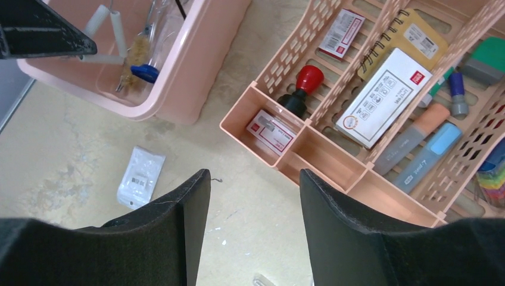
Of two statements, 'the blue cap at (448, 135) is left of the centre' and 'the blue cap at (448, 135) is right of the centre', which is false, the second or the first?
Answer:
the first
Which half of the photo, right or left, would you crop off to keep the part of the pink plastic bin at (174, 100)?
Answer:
right
